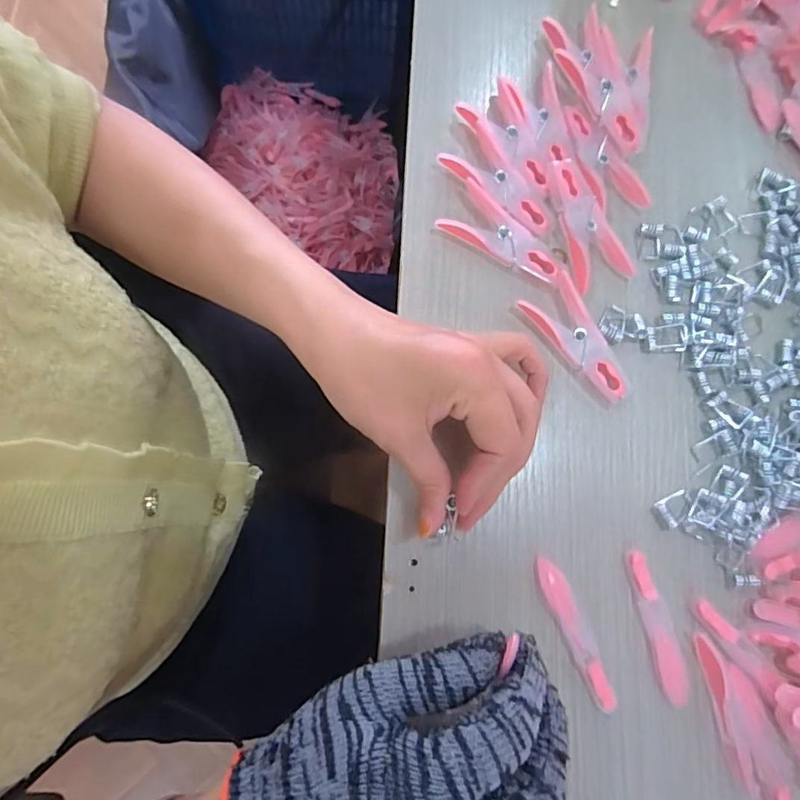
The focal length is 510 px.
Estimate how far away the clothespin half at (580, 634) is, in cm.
26.6
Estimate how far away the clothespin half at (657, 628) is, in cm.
26.7
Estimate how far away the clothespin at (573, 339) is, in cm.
29.4
